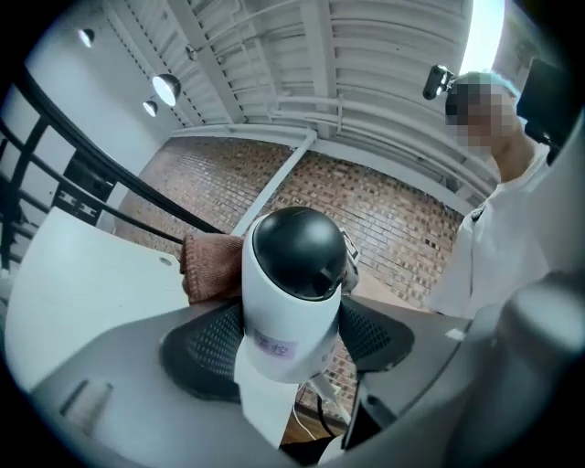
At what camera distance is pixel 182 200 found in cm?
178.6

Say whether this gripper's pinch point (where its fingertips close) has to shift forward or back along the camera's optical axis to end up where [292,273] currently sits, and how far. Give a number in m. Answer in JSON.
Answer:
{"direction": "back", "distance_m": 0.048}

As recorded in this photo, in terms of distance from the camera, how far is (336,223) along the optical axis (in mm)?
1198

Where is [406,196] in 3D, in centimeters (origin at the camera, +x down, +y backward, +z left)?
(-35.5, -114.8, -115.8)

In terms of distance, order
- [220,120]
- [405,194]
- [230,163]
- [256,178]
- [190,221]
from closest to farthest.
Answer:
[190,221] → [405,194] → [256,178] → [230,163] → [220,120]

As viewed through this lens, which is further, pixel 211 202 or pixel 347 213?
pixel 211 202

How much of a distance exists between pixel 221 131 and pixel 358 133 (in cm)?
252.8

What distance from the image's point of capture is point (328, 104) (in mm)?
1115

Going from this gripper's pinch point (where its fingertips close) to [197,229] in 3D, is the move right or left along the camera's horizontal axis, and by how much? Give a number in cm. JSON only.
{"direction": "left", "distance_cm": 115.7}

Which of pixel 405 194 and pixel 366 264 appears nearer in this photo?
pixel 366 264

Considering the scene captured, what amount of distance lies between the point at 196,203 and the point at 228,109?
186.8cm

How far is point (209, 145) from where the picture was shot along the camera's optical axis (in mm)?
2225

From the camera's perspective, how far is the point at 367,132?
3.841ft

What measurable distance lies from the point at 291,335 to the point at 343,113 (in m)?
2.159

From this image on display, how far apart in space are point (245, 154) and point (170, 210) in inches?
58.09

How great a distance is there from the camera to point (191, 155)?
2.278 m

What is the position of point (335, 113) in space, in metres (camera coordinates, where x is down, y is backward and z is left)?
(-1.342, -1.264, -0.492)

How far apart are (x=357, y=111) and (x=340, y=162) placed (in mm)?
727

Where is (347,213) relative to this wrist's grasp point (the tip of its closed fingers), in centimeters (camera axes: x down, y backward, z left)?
(-21.5, -110.1, -50.3)

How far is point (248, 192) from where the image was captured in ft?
5.038

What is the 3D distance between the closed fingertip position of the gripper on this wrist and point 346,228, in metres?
1.159

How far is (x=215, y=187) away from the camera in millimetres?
1697

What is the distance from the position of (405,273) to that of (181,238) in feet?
8.033

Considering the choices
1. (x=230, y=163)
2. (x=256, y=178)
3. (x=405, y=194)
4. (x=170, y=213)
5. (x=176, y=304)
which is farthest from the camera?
(x=230, y=163)

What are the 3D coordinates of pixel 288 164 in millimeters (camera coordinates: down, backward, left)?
(-679, -1341, 36)

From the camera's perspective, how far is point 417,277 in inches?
34.85
